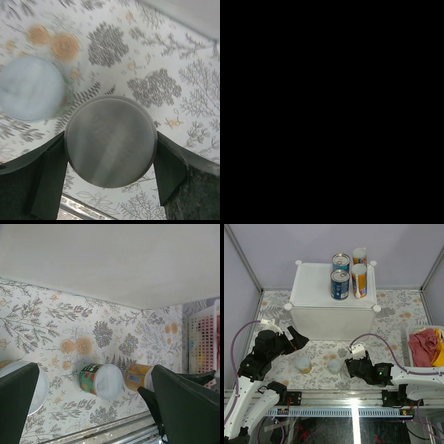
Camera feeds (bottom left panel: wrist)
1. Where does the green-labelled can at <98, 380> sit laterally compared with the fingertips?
7 mm to the right to line up with the green-labelled can at <98, 380>.
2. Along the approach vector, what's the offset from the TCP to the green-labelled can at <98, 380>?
About 91 mm along the axis.
